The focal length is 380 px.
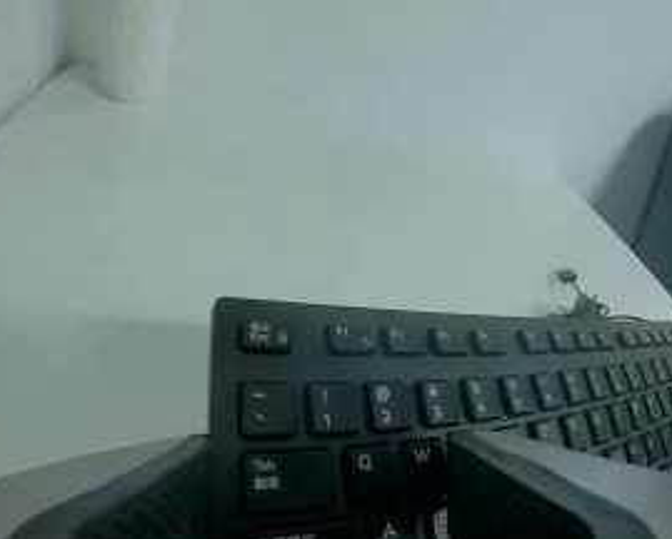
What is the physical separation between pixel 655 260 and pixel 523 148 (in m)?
0.42

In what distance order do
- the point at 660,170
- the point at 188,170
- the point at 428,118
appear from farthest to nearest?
the point at 660,170 → the point at 428,118 → the point at 188,170

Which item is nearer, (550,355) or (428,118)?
(550,355)

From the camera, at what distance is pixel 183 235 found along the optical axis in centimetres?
22.0

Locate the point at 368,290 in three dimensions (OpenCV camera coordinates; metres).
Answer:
(0.021, 0.014, 0.240)

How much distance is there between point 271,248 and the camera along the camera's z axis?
23.8 centimetres

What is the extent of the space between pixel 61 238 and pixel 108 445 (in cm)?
12.5

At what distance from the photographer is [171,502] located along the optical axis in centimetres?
8.1

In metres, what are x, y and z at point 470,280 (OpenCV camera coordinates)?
(0.105, 0.009, 0.286)

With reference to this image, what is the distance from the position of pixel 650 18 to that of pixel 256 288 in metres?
0.72

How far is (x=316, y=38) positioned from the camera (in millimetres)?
398

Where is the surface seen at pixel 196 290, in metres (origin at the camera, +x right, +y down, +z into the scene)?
(-0.075, 0.012, 0.196)

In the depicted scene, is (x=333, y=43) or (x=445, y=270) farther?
(x=333, y=43)

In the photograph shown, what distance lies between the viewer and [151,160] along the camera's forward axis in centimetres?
26.3

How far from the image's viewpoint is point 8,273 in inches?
6.28

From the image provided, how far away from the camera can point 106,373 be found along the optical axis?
148 mm

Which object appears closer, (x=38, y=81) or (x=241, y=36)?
(x=38, y=81)

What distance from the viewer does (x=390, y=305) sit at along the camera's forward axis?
23.7cm

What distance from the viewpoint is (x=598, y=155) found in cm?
61.6

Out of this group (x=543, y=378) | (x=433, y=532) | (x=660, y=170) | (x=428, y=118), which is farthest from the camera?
(x=660, y=170)

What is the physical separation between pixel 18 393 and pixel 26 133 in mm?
225

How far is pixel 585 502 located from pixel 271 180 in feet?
0.92

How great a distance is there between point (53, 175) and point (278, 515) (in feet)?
0.83
